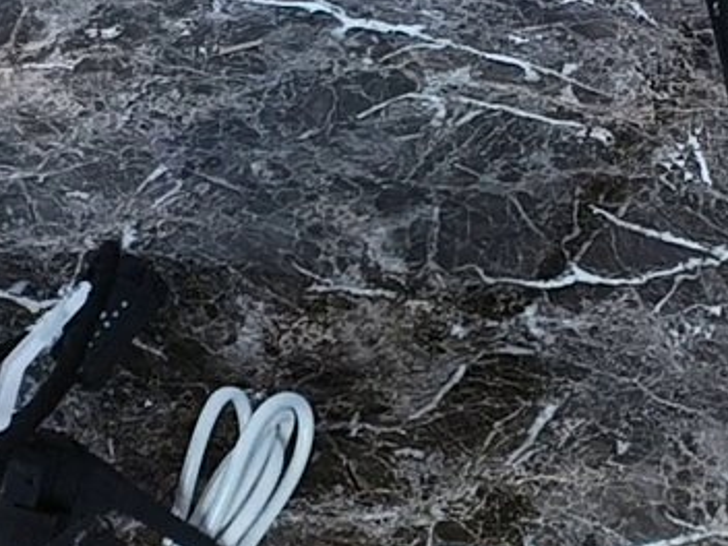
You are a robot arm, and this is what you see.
**Question:** What's the distance from my viewpoint to the surface at (300, 294)? Use millimeters. Just the number.
**Answer:** 393

**Question:** Looking at this photo, what's the depth of the surface at (162, 201)? Use millimeters. Just the number.
**Answer:** 413

**Question:** Need depth of the surface at (135, 27) from the camera. Use millimeters. Just the number.
**Answer:** 464

